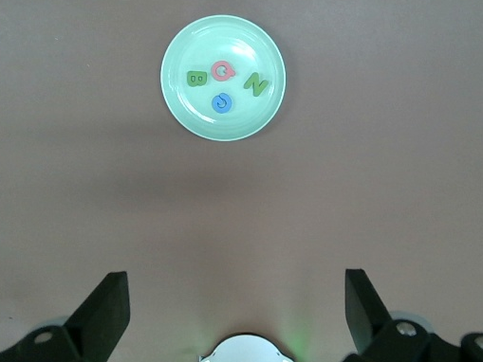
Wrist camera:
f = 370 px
<question>How wide does the green plate @ x=222, y=75 measure?</question>
<answer>approx. 19.8 centimeters</answer>
<question>Estimate the camera's range to the green plate @ x=222, y=75.</question>
<answer>approx. 60.3 centimeters</answer>
